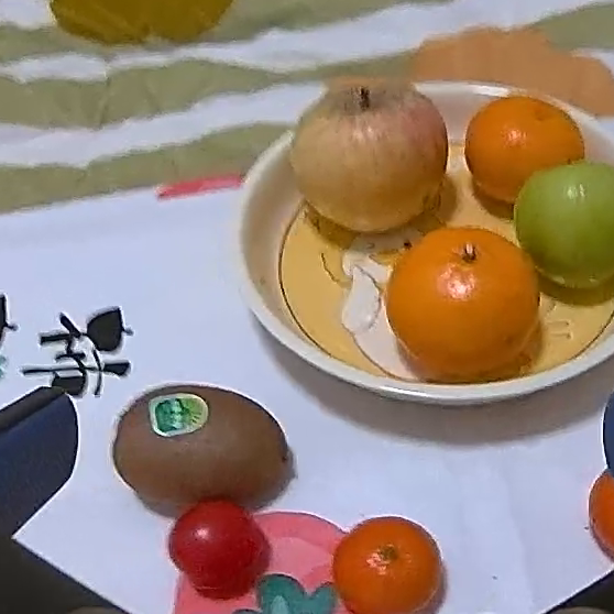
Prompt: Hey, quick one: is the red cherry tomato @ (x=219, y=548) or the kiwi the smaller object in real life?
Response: The red cherry tomato

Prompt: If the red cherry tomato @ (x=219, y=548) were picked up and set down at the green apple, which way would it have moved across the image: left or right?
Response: Right

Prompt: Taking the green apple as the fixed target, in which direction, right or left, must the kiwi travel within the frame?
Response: Right

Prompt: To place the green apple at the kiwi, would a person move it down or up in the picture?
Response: Down

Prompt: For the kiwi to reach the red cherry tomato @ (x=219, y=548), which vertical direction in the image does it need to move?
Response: Down

